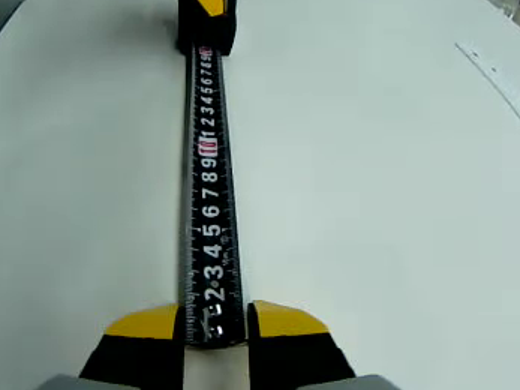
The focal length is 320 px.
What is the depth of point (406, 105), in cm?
22.9
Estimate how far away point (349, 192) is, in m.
0.172
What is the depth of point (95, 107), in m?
0.204
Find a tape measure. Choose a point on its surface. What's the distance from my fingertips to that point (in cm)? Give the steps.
Where the fingertips would meet: pixel (229, 300), depth ≈ 12.5 cm
Tape measure: pixel (212, 264), depth ≈ 12.5 cm
Forward = object depth - fingertip depth = 12.5 - 12.5 = 0.0 cm
Right of the fingertips ≈ -0.7 cm
Down from the fingertips ≈ -1.7 cm
Distance = √(forward² + right² + down²) = √(0.0² + (-0.7)² + (-1.7)²) = 1.8 cm
